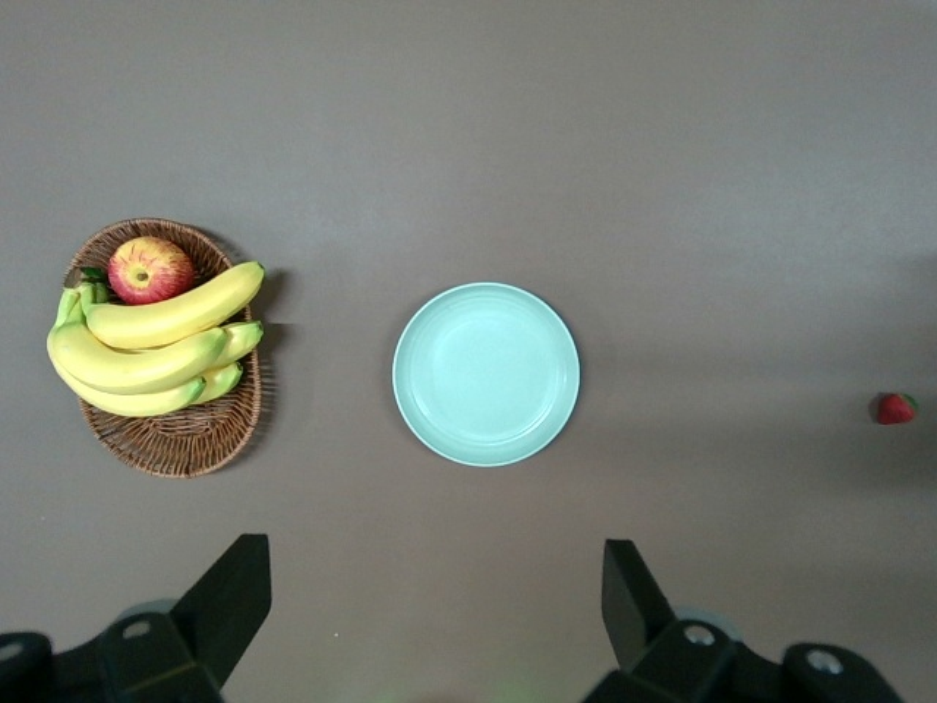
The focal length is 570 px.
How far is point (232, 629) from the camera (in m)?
0.127
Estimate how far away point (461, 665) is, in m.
0.680
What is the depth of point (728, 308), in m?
0.612
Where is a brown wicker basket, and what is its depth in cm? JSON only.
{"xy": [173, 438], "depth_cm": 64.0}
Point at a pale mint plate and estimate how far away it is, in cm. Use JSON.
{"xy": [486, 375], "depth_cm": 62.4}
